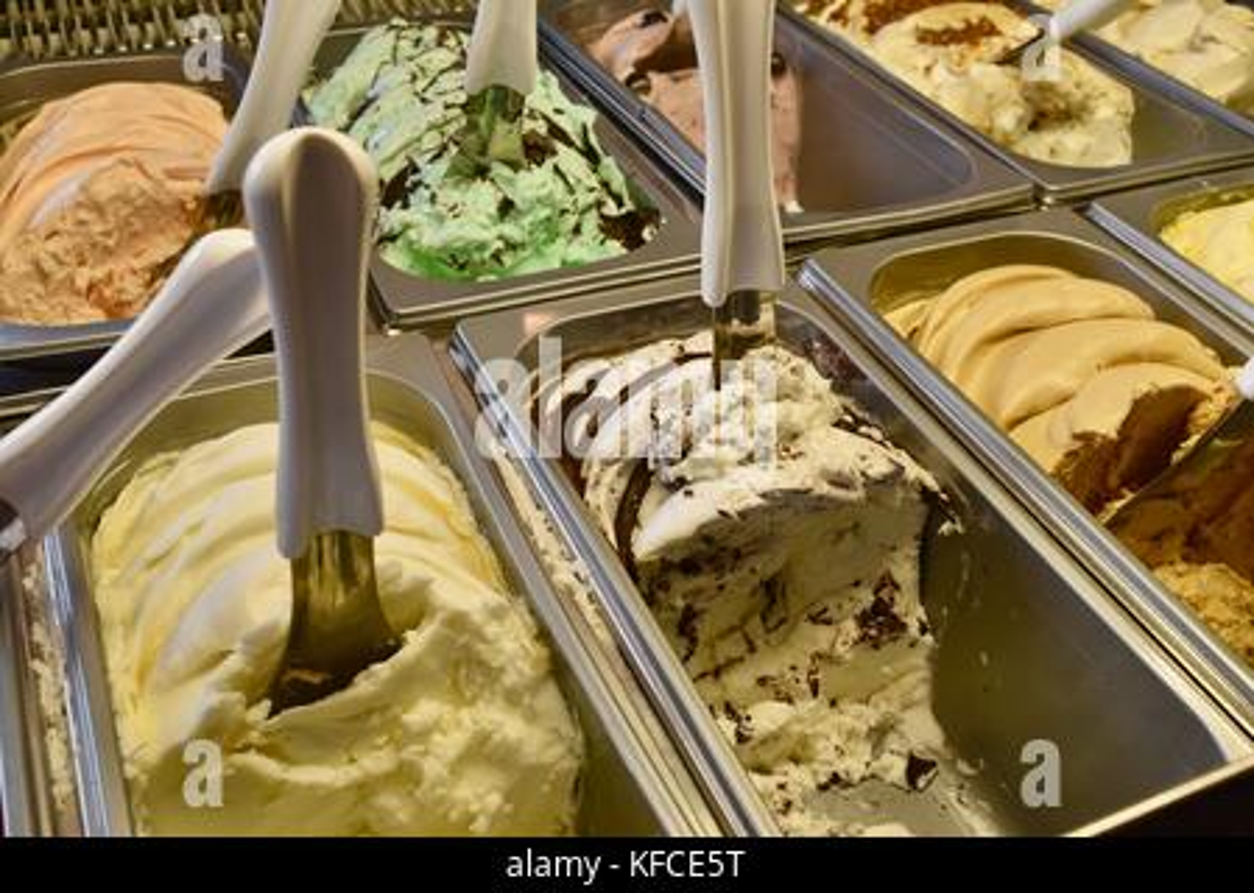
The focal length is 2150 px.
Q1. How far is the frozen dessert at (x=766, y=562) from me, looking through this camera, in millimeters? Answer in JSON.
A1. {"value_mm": 793}

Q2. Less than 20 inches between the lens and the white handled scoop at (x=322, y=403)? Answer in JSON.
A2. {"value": false}

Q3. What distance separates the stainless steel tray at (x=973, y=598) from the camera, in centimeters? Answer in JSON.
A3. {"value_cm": 81.7}

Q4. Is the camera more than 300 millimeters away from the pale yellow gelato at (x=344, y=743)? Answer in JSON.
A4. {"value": true}

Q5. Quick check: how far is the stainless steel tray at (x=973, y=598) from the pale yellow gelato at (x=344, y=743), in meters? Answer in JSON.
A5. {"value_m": 0.258}

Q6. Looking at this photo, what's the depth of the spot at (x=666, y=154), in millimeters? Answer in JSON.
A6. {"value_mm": 1027}

